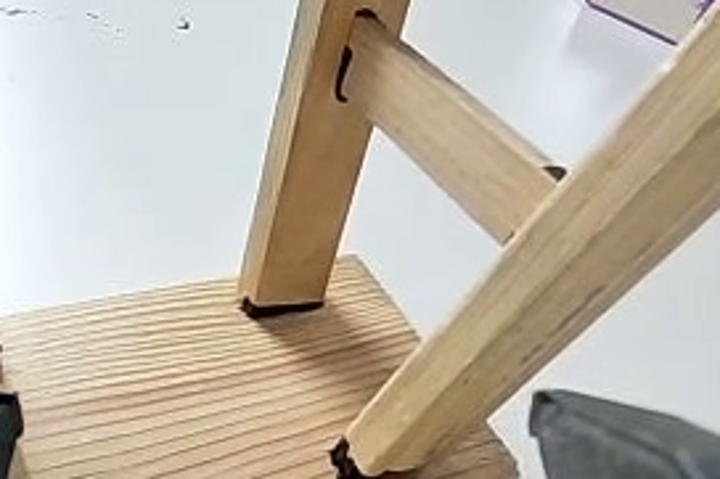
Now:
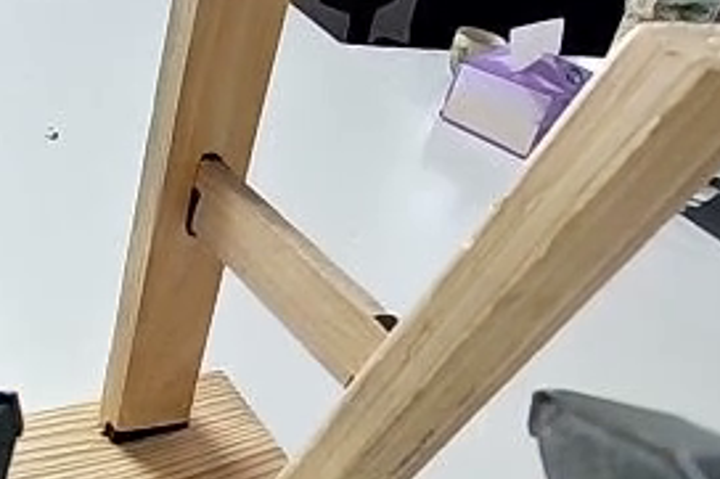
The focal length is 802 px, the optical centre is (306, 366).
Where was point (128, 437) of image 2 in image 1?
[264, 313]
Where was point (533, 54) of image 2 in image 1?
out of view
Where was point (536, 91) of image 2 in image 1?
out of view
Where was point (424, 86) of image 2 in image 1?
out of view
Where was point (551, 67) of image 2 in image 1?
out of view
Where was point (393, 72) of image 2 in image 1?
out of view
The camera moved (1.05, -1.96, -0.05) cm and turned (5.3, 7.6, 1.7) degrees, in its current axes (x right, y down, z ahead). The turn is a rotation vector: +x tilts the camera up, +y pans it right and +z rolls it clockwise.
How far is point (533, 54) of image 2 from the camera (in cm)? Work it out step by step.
Same point in image 1: out of view, so can't triangulate
Estimated depth ≈ 70.9 cm
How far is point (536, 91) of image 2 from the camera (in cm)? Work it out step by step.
Same point in image 1: out of view, so can't triangulate
Estimated depth ≈ 67.9 cm
